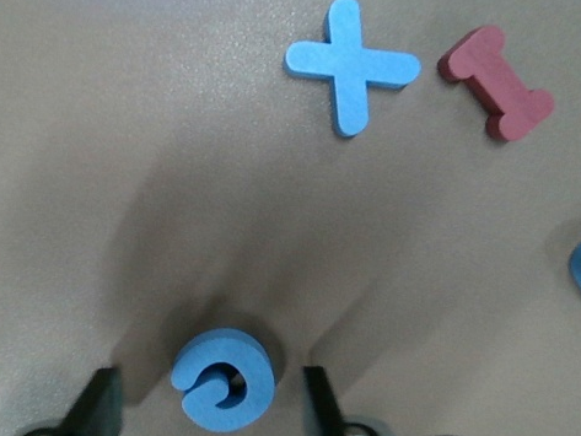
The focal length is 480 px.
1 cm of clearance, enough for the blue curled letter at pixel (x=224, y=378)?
Nope.
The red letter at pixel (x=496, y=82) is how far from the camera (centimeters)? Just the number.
13.3
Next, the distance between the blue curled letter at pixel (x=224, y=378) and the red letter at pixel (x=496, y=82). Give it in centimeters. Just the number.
12.0
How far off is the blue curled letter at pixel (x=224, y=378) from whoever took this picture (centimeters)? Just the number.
15.2
